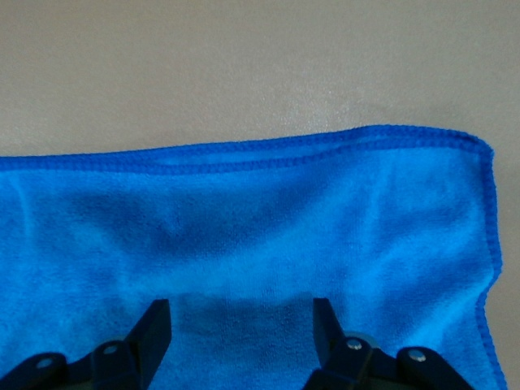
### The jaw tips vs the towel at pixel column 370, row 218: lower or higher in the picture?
The jaw tips are lower in the picture.

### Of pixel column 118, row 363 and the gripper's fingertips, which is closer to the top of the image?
The gripper's fingertips are nearer the top of the image than pixel column 118, row 363.

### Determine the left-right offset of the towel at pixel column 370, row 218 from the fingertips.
For the towel at pixel column 370, row 218: 6 cm to the right.

